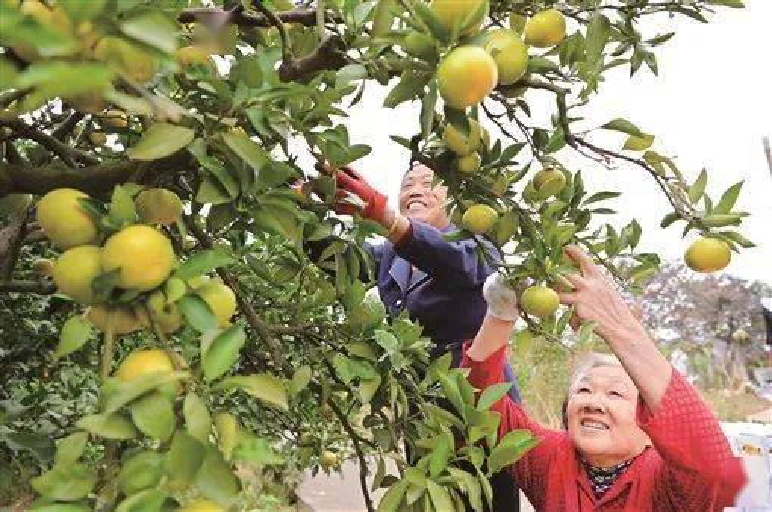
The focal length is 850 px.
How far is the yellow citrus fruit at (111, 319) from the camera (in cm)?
74.3
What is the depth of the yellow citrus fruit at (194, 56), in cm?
93.5
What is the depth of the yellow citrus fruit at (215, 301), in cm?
77.9
